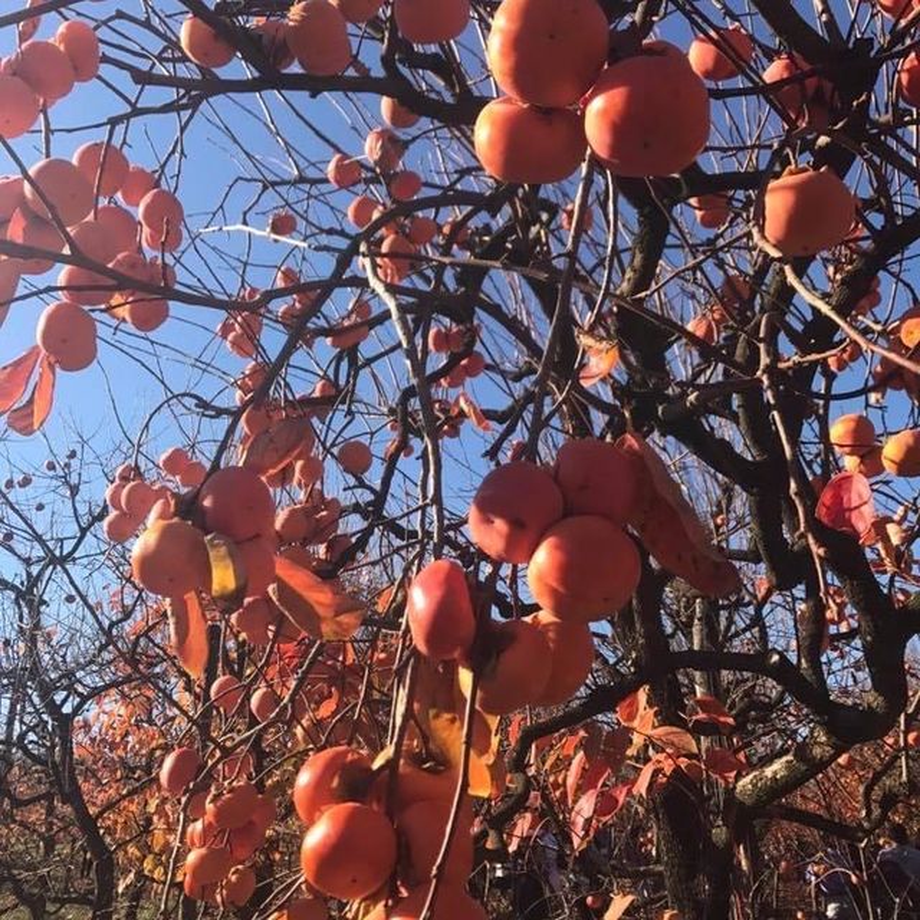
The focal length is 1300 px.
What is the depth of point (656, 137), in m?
0.746
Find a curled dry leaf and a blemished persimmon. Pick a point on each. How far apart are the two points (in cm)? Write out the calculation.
Curled dry leaf: pixel (674, 525), depth ≈ 79.6 cm
Blemished persimmon: pixel (649, 114), depth ≈ 73.5 cm
Offset across the image ≈ 23.7 cm
Depth offset = 79.6 − 73.5 = 6.1 cm
Distance = √(offset across the image² + depth offset²) = √(23.7² + 6.1²) = 24.5 cm
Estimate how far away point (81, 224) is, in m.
1.068
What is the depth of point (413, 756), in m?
0.785
